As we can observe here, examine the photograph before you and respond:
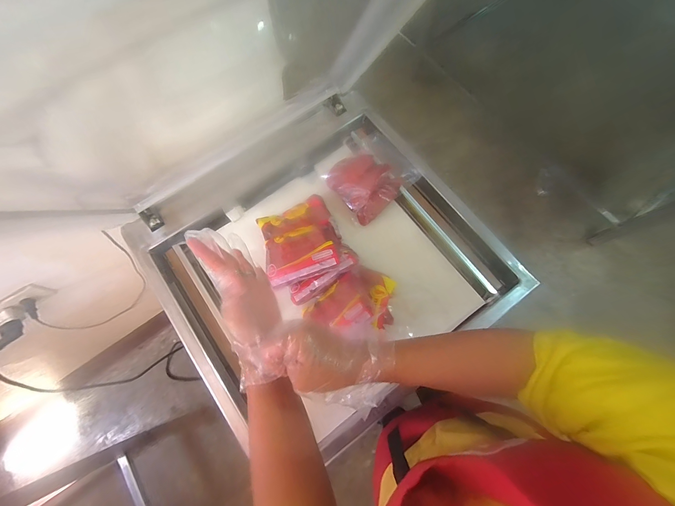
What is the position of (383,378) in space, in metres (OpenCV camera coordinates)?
(0.046, 0.126, 0.306)

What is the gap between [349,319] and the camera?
46.8 cm

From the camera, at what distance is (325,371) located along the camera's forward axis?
11.62 inches

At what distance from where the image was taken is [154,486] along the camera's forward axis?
1079 millimetres

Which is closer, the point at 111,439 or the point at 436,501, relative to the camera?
the point at 436,501

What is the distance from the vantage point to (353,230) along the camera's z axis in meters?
0.60

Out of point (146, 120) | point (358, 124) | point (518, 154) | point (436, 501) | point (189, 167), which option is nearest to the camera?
point (436, 501)

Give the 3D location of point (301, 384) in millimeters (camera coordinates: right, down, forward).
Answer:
(-34, 125, 289)

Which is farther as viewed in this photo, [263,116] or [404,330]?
[263,116]

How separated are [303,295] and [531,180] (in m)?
1.47

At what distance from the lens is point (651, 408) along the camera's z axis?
0.656ft

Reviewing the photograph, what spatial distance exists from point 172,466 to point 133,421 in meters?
0.23

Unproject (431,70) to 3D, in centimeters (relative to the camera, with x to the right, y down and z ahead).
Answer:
(50.1, -97.8, 162.6)

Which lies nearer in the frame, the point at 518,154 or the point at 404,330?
the point at 404,330

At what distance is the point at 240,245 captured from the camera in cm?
44.9

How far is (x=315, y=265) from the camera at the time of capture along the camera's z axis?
494 millimetres

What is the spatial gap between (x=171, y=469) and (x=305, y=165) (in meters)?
1.22

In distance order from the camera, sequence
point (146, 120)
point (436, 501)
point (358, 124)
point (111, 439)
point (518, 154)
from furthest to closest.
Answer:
point (518, 154)
point (111, 439)
point (358, 124)
point (146, 120)
point (436, 501)

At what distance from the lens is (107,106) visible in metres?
0.43

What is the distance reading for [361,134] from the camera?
645 mm

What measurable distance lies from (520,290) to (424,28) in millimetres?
1619

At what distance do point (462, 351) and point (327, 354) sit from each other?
5.25 inches

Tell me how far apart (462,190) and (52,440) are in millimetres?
2103
